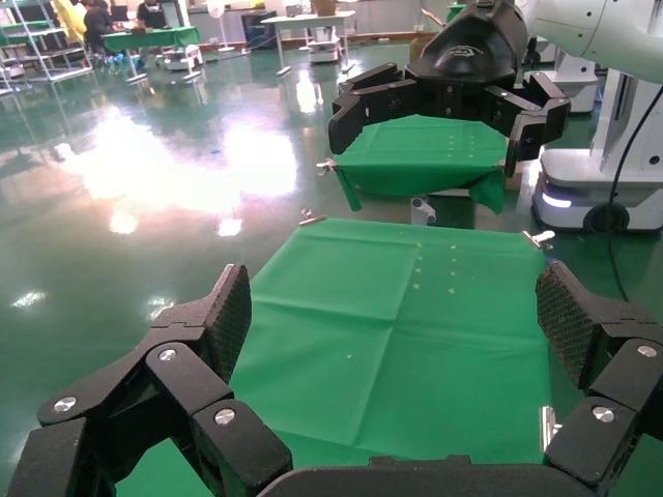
nearest pick (the spot at x=373, y=358, the spot at x=232, y=214): The spot at x=373, y=358.
Distance (the spot at x=232, y=214, the spot at x=305, y=407): 7.3 feet.
lens-to-spot at x=661, y=294 distance: 5.7 feet.
the spot at x=407, y=162 vs the spot at x=351, y=374 closest: The spot at x=351, y=374.
estimated depth of the spot at x=305, y=407: 2.2 feet.
viewer distance to the spot at x=539, y=224: 7.8 feet.
measured distance the spot at x=407, y=162 to the spot at x=373, y=358: 2.9 feet.
